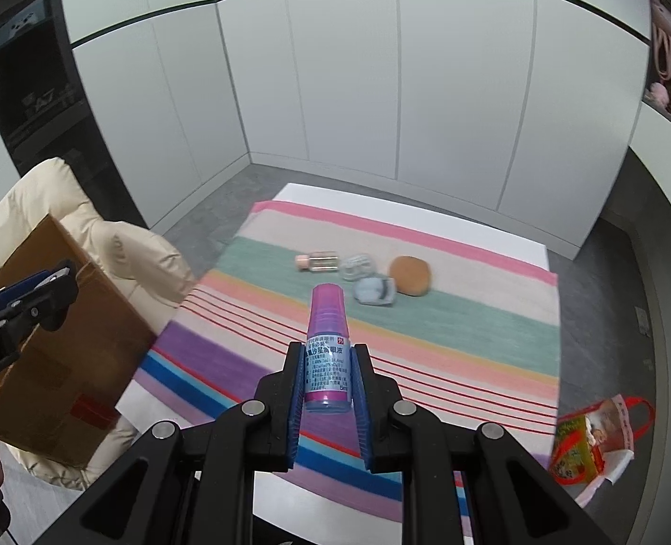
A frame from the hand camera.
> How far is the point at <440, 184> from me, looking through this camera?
116.3 cm
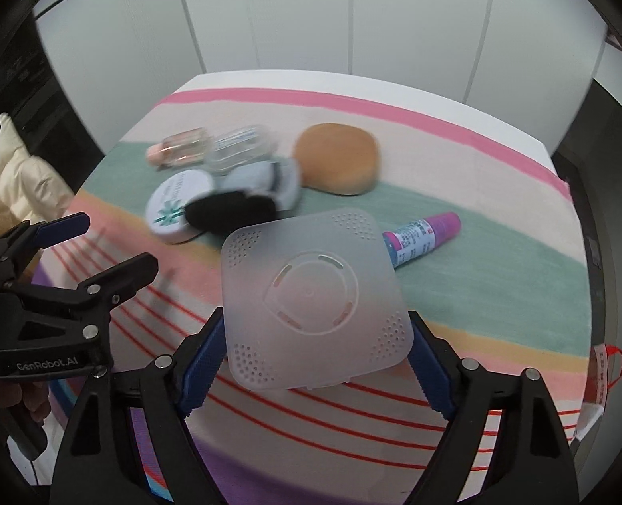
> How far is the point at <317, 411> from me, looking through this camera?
10.3 cm
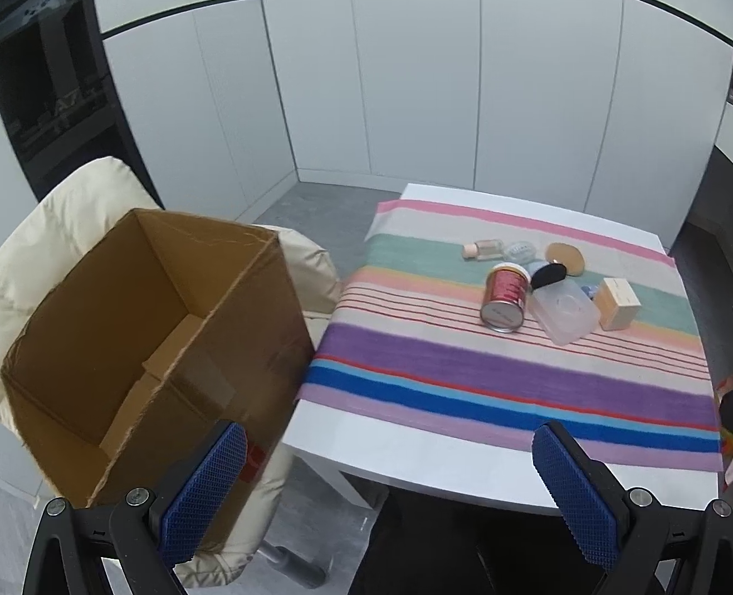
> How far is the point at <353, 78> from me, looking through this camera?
119.0 cm
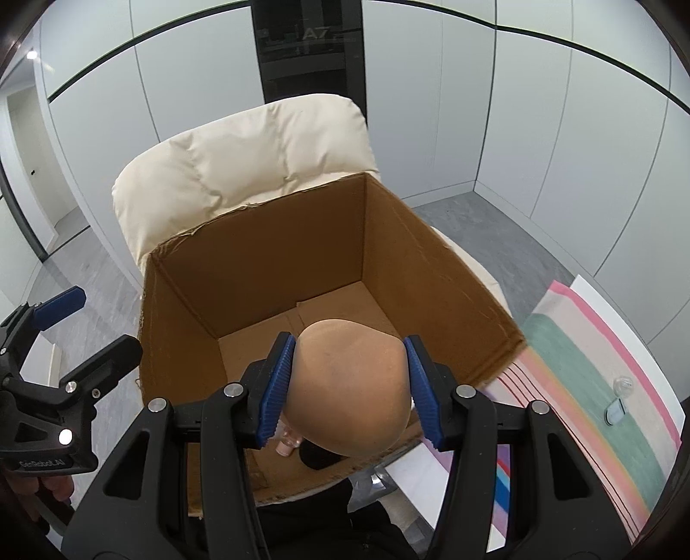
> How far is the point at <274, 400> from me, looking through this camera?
8.2 cm
